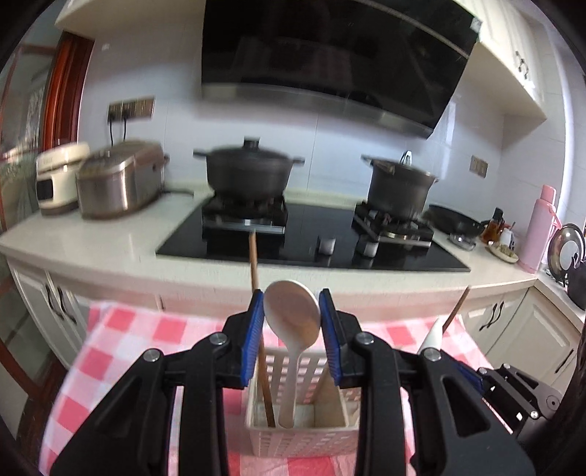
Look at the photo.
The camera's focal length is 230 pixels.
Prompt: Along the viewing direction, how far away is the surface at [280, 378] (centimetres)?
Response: Roughly 20 cm from the viewpoint.

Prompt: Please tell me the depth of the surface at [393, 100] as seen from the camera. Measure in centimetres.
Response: The surface at [393, 100] sits about 65 cm away.

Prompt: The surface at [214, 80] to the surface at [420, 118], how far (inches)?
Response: roughly 30 in

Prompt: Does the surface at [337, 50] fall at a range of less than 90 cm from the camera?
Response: Yes.

